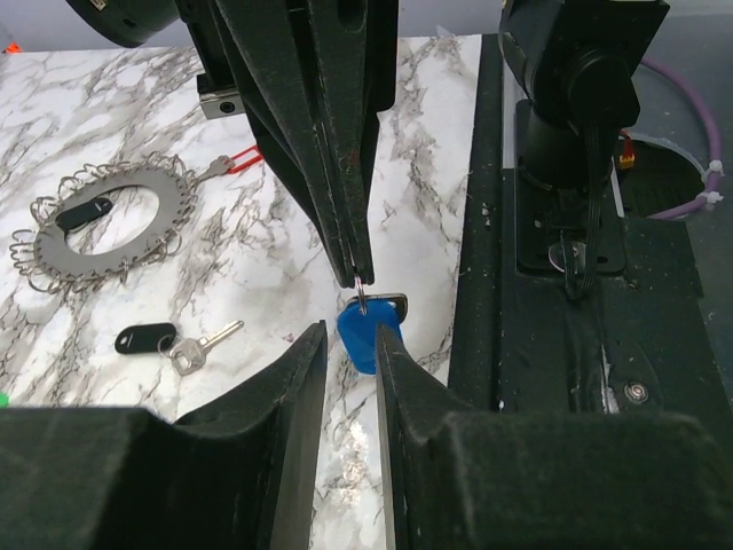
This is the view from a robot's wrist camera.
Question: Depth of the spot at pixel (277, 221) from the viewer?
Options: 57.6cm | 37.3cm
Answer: 37.3cm

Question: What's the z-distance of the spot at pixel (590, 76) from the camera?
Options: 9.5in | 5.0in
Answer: 9.5in

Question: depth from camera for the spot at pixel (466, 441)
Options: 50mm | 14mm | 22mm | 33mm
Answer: 33mm

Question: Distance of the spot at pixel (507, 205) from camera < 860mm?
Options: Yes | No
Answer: Yes

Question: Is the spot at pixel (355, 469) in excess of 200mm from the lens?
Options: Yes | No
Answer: Yes

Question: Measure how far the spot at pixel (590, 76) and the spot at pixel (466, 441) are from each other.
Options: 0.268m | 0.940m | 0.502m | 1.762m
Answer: 0.268m

